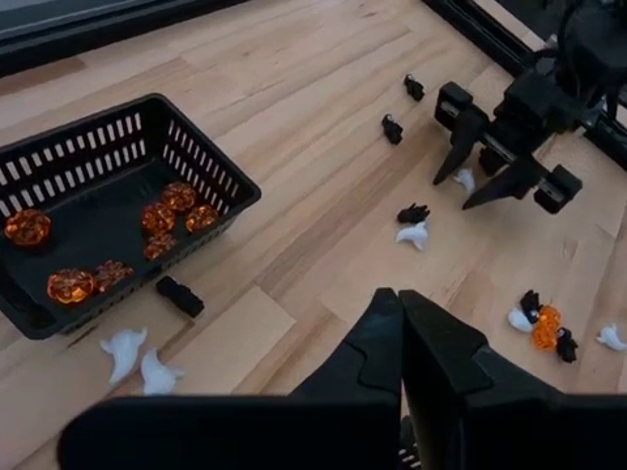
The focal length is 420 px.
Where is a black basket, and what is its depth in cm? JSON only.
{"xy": [85, 171], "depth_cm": 29.2}
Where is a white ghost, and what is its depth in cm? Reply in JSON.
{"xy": [126, 341], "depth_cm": 26.0}
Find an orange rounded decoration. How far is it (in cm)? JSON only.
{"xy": [28, 223], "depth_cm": 26.7}
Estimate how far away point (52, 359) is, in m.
0.245
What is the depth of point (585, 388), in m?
0.394
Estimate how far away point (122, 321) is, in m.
0.270
